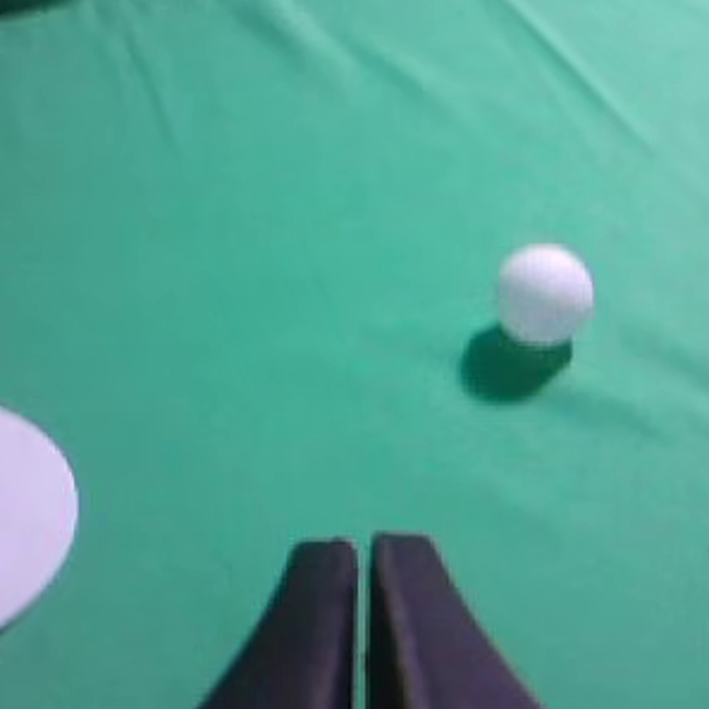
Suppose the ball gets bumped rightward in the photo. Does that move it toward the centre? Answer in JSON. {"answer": "no"}
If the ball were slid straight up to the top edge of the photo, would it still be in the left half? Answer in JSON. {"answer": "no"}
